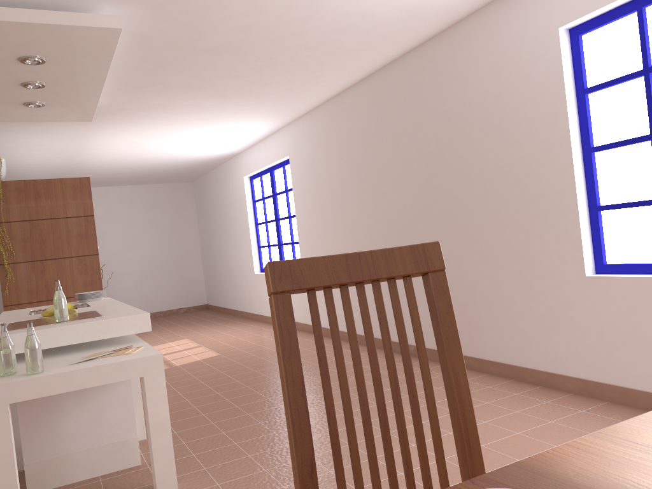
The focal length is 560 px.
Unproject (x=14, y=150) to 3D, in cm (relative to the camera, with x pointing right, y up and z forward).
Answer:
(-355, 107, 644)

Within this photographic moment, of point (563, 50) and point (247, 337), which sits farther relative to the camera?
point (247, 337)

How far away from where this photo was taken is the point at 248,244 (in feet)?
27.7

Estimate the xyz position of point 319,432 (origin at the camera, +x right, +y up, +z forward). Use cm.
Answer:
(-3, -107, 321)

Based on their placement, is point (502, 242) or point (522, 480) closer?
point (522, 480)

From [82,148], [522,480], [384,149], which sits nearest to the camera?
[522,480]

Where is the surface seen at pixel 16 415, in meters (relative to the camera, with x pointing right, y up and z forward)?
(-1.72, -0.95, 3.15)

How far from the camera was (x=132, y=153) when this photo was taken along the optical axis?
24.2 ft

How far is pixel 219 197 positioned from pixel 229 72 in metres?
5.18

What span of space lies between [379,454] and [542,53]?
247 cm

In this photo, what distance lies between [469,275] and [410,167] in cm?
106

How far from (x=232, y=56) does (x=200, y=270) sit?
7317 millimetres

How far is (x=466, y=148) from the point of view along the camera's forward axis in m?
4.02

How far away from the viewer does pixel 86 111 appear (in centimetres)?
466

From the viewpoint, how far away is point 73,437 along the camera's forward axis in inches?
114

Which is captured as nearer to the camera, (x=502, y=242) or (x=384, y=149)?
(x=502, y=242)

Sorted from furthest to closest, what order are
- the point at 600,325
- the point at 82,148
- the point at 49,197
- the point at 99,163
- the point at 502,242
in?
the point at 99,163 → the point at 82,148 → the point at 49,197 → the point at 502,242 → the point at 600,325

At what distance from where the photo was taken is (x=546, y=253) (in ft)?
11.4

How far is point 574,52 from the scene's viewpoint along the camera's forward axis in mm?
3263

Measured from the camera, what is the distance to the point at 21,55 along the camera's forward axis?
130 inches

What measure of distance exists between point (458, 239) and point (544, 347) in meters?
1.01

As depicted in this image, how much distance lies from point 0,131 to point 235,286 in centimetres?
448

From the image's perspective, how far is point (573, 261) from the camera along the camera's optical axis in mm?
3314
